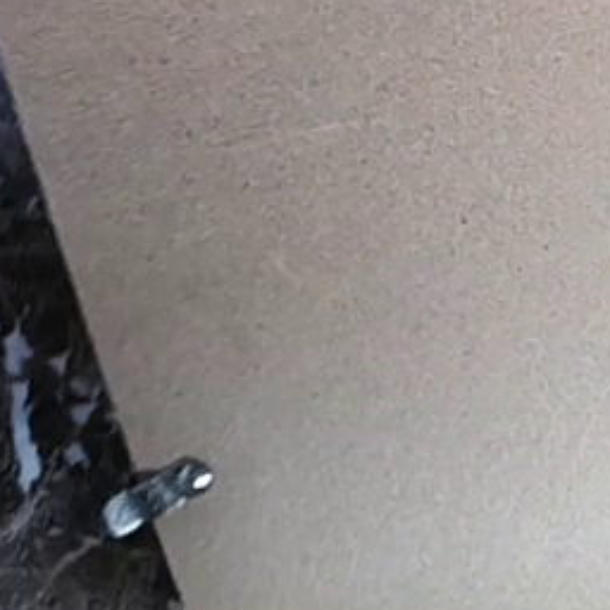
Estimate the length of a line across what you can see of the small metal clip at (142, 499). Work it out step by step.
True span ≈ 2.3 cm
Opposite edges: (106, 519), (207, 464)
Span in pixels = √((207 - 106)² + (519 - 464)²) = 115 px
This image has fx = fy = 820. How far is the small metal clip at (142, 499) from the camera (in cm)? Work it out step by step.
Distance = focal length · true span / span in pixels = 820 · 2.3 / 115 = 16.4 cm
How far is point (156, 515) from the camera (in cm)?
15.7
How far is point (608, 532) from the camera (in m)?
0.175
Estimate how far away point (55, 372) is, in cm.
20.3
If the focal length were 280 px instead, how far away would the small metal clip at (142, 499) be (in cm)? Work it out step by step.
Distance = focal length · true span / span in pixels = 280 · 2.3 / 115 = 5.6 cm
